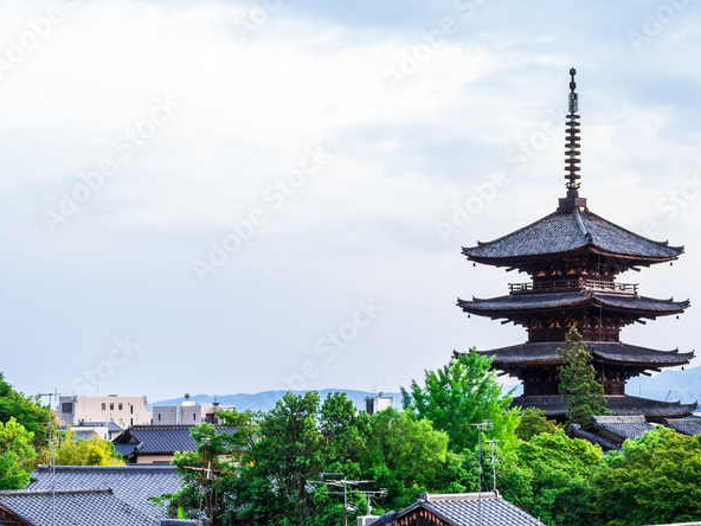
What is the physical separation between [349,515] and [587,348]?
99.5 ft

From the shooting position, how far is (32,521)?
123 feet

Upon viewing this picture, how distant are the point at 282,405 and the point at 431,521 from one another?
33.6ft

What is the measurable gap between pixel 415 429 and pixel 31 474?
20451mm

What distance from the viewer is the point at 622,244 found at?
6808 cm

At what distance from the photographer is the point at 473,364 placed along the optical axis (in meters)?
53.2

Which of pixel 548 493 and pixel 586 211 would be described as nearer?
pixel 548 493

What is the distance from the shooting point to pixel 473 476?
1664 inches

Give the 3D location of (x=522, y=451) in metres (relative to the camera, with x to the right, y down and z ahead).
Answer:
(6.43, 7.05, 47.00)

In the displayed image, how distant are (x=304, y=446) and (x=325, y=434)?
1.23m

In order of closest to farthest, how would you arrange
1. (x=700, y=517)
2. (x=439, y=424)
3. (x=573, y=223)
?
(x=700, y=517)
(x=439, y=424)
(x=573, y=223)

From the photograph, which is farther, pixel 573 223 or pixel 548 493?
pixel 573 223

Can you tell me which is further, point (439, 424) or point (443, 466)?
point (439, 424)

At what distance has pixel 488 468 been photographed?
42807 millimetres

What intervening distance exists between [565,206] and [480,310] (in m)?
7.66

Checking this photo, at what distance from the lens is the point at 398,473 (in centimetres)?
4101

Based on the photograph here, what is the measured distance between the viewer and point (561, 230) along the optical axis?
6826 centimetres

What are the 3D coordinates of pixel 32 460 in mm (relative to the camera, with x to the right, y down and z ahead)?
(-14599, 9060, 58252)

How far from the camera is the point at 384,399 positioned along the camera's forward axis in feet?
249

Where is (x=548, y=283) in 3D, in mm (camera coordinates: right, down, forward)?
(10799, 1133, 68529)

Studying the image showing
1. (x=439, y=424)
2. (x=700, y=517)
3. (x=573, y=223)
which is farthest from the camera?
(x=573, y=223)

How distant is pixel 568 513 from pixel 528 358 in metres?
24.3

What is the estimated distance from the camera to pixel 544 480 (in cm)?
4315
